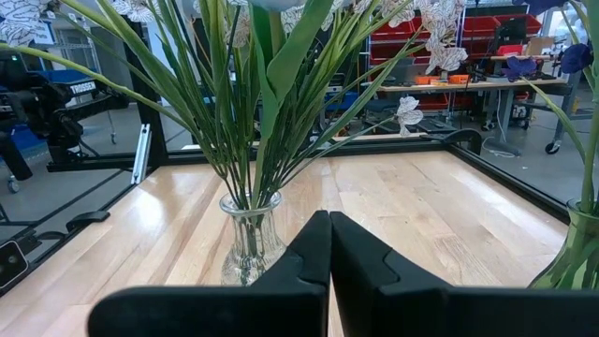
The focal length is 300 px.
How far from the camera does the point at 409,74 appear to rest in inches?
123.50

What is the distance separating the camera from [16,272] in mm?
371

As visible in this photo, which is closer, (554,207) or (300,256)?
(300,256)

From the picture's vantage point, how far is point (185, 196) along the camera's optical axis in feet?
1.892

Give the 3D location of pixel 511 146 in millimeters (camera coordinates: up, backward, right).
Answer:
(244, -3215, 2276)

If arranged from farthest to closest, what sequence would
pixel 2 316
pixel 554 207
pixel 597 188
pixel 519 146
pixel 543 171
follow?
pixel 519 146, pixel 543 171, pixel 554 207, pixel 2 316, pixel 597 188

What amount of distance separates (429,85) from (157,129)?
2.726 meters

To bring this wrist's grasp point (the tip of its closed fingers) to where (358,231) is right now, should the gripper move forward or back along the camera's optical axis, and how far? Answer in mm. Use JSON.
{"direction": "back", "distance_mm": 24}

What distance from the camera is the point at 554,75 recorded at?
2.891m

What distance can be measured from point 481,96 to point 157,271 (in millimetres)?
4019

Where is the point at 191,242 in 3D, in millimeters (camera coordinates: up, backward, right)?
(-105, -429, -155)

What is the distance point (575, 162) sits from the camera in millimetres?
2713

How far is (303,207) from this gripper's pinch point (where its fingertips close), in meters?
0.406

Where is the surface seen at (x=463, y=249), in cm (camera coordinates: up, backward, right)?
(-10.2, -38.2, 20.9)

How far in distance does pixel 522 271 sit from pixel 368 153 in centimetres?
45.5

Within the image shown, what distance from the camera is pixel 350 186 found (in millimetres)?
581

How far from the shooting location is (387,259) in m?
0.069

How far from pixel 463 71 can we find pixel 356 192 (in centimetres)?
307.7

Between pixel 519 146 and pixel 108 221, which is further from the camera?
pixel 519 146

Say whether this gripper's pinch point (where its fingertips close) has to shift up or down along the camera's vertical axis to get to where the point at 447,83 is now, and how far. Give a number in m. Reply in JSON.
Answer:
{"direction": "up", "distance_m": 0.826}

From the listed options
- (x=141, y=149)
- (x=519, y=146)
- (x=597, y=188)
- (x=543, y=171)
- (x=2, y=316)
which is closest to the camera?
(x=597, y=188)

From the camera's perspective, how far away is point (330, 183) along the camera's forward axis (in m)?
0.605

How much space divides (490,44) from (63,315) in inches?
171.96

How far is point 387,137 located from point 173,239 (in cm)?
60.3

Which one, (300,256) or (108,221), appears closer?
(300,256)

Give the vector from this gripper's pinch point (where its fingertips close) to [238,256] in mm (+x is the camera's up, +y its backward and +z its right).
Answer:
(-56, -147, -63)

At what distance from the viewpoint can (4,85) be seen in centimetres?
65.6
